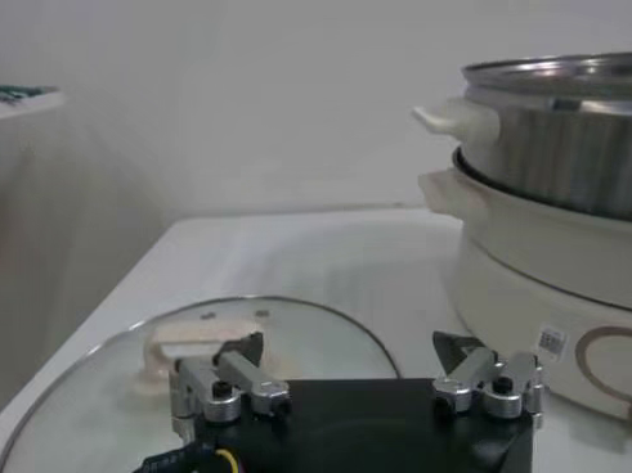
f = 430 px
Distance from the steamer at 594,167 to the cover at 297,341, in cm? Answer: 26.5 cm.
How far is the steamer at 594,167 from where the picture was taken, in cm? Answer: 22.8 cm.
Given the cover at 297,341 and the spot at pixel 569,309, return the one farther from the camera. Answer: The cover at 297,341.
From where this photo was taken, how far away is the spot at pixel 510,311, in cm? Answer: 30.3 cm.
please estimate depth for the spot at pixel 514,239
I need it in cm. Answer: 28.3 cm.
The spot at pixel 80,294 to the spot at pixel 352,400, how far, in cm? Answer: 78.7 cm.
